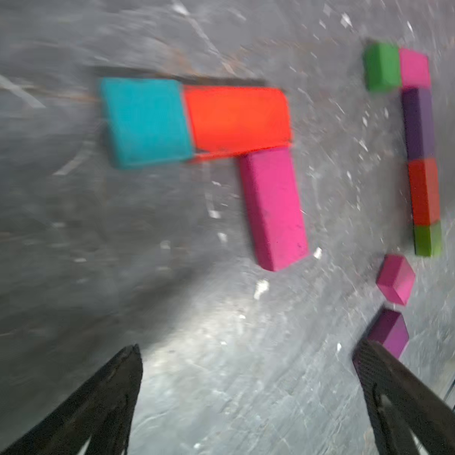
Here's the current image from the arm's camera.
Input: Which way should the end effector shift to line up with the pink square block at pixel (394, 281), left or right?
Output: I'd say right.
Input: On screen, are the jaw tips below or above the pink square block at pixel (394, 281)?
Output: The jaw tips appear below the pink square block at pixel (394, 281) in the 2D image.
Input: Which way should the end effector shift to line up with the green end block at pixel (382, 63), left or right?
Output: I'd say right.
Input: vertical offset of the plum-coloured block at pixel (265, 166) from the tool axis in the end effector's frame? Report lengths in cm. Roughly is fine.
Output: Move the gripper 5 cm up.
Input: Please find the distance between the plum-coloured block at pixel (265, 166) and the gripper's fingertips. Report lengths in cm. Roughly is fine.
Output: Estimated at 9 cm.
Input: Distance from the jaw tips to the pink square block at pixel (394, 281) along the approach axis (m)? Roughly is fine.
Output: 0.10 m from the fingertips.
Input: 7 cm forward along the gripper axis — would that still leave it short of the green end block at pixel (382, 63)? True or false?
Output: true
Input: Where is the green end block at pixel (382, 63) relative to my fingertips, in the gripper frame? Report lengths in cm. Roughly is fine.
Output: In the end effector's frame, the offset from the fingertips to the green end block at pixel (382, 63) is 10 cm right, 10 cm up and 17 cm forward.
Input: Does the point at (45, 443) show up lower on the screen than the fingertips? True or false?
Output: True.
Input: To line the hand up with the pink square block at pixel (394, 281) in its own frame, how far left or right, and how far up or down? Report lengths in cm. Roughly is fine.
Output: Move the gripper 12 cm right and 5 cm down.
